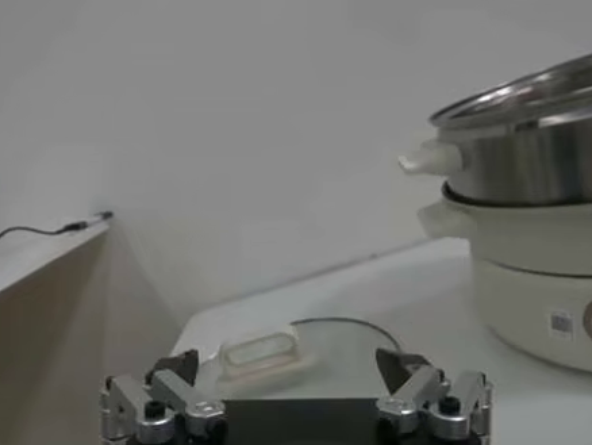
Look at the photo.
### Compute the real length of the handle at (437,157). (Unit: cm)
5.3

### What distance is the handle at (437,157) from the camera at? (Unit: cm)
37.0

